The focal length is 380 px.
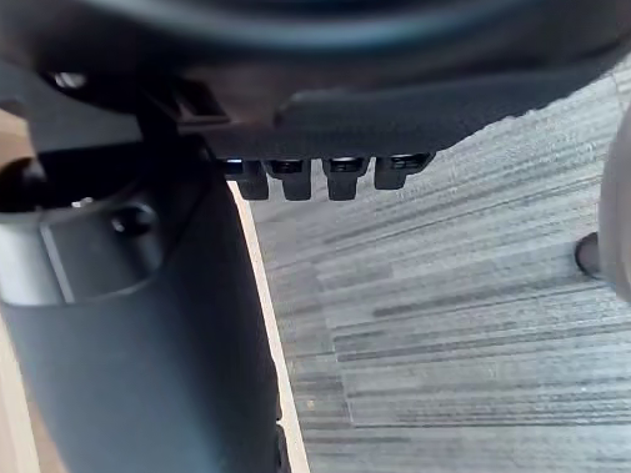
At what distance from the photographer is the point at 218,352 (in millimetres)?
61

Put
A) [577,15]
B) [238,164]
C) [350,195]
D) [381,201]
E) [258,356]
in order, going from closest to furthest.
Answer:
[577,15], [258,356], [238,164], [350,195], [381,201]

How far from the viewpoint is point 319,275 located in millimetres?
706

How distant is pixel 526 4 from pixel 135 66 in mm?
46

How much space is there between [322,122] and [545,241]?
56.7 centimetres

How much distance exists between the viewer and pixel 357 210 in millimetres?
667

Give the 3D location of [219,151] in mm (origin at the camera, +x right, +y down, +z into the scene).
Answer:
(-18, -16, 72)

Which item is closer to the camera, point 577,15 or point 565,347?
point 577,15

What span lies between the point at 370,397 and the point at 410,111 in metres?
0.68

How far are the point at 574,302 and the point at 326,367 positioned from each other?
407 millimetres

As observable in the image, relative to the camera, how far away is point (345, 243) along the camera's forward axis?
67.9cm

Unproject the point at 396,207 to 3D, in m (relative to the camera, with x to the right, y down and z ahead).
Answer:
(0.136, -0.047, 0.633)

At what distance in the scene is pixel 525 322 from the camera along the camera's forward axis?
0.54 m

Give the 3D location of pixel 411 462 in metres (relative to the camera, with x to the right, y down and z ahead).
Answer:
(0.162, 0.380, 0.626)

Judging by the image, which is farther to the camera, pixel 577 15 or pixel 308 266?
pixel 308 266

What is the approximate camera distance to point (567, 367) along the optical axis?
51.9cm

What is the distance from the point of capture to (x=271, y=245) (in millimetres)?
757

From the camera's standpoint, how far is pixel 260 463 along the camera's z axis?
0.238 ft

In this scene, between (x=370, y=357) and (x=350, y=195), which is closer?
(x=350, y=195)

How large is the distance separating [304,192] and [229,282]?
2.85 inches

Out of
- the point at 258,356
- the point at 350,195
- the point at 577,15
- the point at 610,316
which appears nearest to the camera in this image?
the point at 577,15

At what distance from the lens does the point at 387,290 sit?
64.2 cm

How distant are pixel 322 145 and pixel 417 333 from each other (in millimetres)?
596
